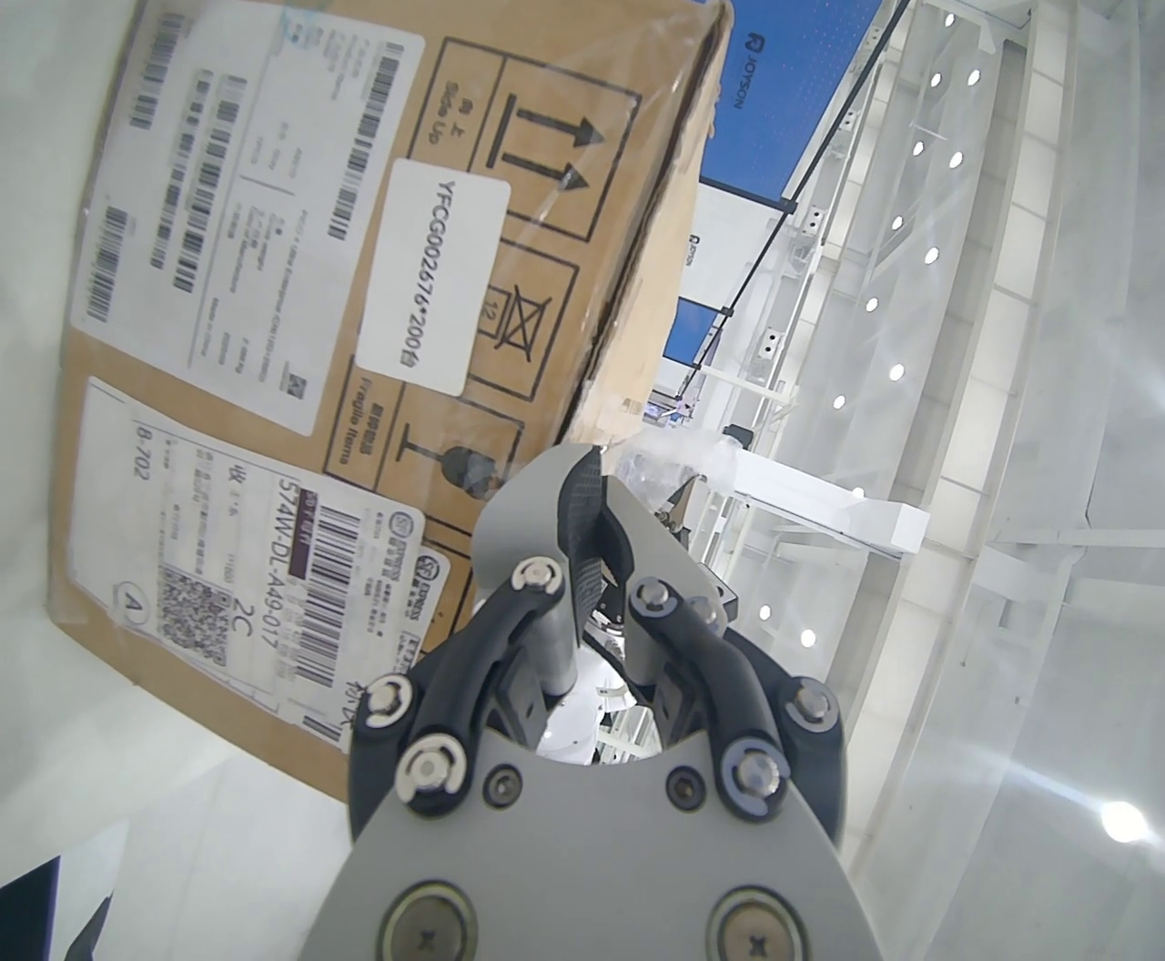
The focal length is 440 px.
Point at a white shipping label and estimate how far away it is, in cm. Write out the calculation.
Position in the image: (442, 218)
Opposite edges: (405, 381), (453, 170)
Size in pixels = sqrt((453 - 405)^2 + (381 - 170)^2) = 216 px
Real size: about 5.0 cm
Distance = focal length * real size / size in pixels = 440 * 5.0 / 216 = 10.2 cm
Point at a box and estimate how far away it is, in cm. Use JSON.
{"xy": [369, 241], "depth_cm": 10.2}
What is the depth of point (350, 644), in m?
0.121
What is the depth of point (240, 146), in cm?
10.2
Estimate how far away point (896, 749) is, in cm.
438.2
